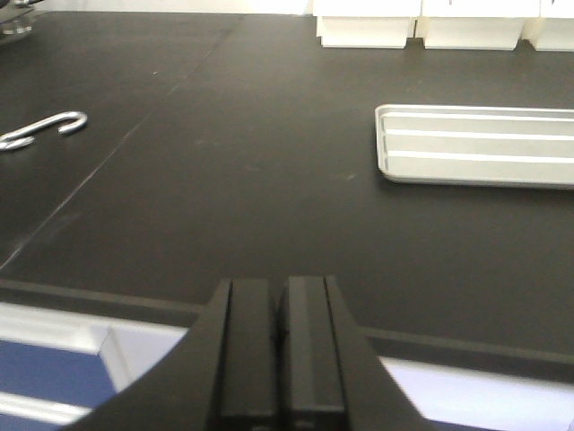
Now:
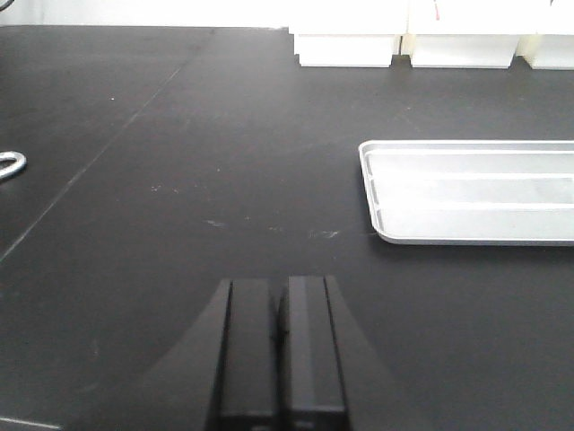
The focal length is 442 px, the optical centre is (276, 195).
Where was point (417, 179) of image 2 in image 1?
[424, 136]
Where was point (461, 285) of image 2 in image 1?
[455, 213]
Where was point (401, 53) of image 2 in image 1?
[415, 36]
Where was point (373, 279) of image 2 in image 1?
[382, 208]
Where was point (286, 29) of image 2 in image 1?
[309, 15]
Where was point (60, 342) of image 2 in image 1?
[131, 245]
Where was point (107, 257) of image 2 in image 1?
[162, 189]
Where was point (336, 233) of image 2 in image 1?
[352, 176]
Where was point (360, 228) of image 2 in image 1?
[372, 173]
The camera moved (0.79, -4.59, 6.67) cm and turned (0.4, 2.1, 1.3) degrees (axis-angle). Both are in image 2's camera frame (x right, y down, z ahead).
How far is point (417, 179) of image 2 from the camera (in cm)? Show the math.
Same point in image 1: (424, 136)
Lens distortion: small
Without the rotation = (424, 136) rotated by (-0.4, -2.1, -1.3) degrees = (405, 137)
Disparity in y = 137 - 179 = -42 px
Pixels from centre = 137 - 195 = -58 px
Depth = (focal length * move down - pixels from centre * move ahead) / disparity = (442 * (-4.59) - (-58) * 6.67) / (-42) = (-2028.78 - (-386.86)) / (-42) = -1641.92 / (-42) = 39.1 cm
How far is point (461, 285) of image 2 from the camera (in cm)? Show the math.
Same point in image 1: (455, 213)
Lens distortion: small
Without the rotation = (455, 213) rotated by (-0.4, -2.1, -1.3) degrees = (437, 212)
Disparity in y = 212 - 285 = -73 px
Pixels from centre = 212 - 195 = 17 px
Depth = (focal length * move down - pixels from centre * move ahead) / disparity = (442 * (-4.59) - 17 * 6.67) / (-73) = (-2028.78 - 113.39) / (-73) = -2142.17 / (-73) = 29.3 cm
